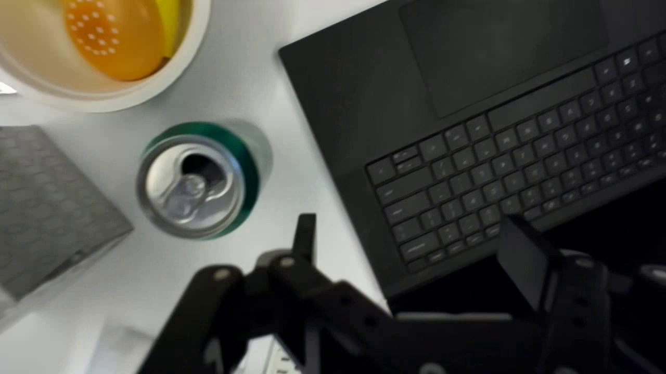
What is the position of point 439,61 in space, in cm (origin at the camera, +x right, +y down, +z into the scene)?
(8.2, -10.0, 30.0)

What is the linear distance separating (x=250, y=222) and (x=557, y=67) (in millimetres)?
281

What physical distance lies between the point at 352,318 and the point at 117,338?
0.321m

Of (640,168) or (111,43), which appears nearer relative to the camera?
(111,43)

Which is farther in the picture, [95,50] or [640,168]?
[640,168]

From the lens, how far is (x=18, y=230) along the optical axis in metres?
0.211

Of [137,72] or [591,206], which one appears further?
[591,206]

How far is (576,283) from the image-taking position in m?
0.101

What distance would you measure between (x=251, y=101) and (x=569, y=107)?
25.9cm

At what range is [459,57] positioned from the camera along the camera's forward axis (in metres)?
0.301

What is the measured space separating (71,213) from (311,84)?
190 millimetres

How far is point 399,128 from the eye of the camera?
12.06 inches

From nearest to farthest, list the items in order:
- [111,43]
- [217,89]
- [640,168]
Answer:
[111,43] < [217,89] < [640,168]

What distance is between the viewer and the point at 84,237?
251 mm

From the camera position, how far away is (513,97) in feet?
1.017

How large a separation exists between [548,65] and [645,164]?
126mm

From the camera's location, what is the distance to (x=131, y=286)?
32.0 cm

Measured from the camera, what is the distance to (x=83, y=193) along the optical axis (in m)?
0.282

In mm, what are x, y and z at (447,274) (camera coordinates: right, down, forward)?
(97, 75, 334)

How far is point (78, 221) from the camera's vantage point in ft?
0.842

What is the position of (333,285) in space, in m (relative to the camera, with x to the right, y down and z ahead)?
(-0.001, 0.025, 0.099)

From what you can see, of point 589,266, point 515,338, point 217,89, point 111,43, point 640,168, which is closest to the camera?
point 515,338

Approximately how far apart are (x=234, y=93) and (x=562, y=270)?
9.99 inches
